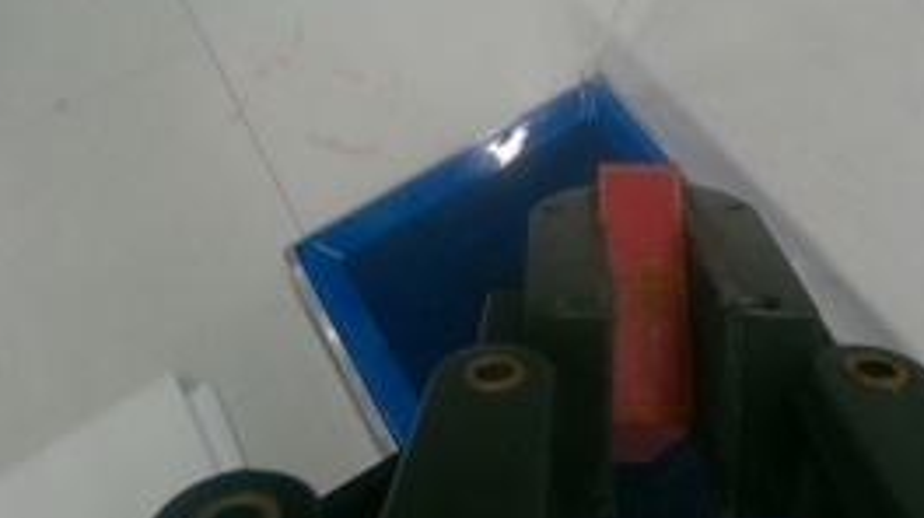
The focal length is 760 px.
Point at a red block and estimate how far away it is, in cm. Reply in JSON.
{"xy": [638, 190], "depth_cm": 10.5}
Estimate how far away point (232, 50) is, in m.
0.219
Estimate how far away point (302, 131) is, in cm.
20.4
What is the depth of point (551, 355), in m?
0.078
